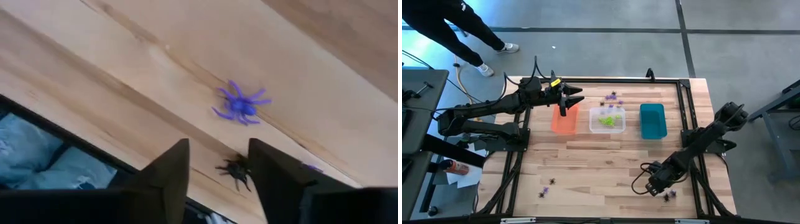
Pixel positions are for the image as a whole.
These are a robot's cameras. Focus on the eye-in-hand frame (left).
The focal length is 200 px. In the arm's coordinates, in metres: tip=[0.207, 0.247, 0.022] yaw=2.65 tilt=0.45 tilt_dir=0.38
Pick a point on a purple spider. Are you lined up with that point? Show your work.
Purple spider: at (241, 106)
Spot straight below the gripper: (232, 114)
Offset right in the image ≈ 0.005 m
Offset up in the image ≈ 0.007 m
Image right, in the arm's axes = (cos(yaw), sin(yaw)) = (cos(2.65), sin(2.65)) = (-0.882, 0.472)
Image up, in the arm's axes = (-sin(yaw), cos(yaw)) = (-0.472, -0.882)
Move = offset right · image right + offset up · image up = 0.005 · (-0.882, 0.472) + 0.007 · (-0.472, -0.882) = (-0.008, -0.004) m
New position = tip + move = (0.207, 0.247) + (-0.008, -0.004) = (0.199, 0.243) m
Length of the move = √((-0.008)² + (-0.004)²) = 0.009 m
Lined up (within 0.02 m)? 0.009 < 0.02, so yes
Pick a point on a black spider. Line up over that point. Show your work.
Black spider: at (235, 171)
Spot straight below the gripper: (232, 114)
Offset right in the image ≈ 0.008 m
Offset up in the image ≈ -0.058 m
Image right, in the arm's axes = (cos(yaw), sin(yaw)) = (cos(2.65), sin(2.65)) = (-0.882, 0.472)
Image up, in the arm's axes = (-sin(yaw), cos(yaw)) = (-0.472, -0.882)
Move = offset right · image right + offset up · image up = 0.008 · (-0.882, 0.472) + (-0.058) · (-0.472, -0.882) = (0.020, 0.055) m
New position = tip + move = (0.207, 0.247) + (0.020, 0.055) = (0.227, 0.302) m
Length of the move = √(0.020² + 0.055²) = 0.059 m
Lined up to begin with (within 0.02 m)? 0.059 ≥ 0.02, so no
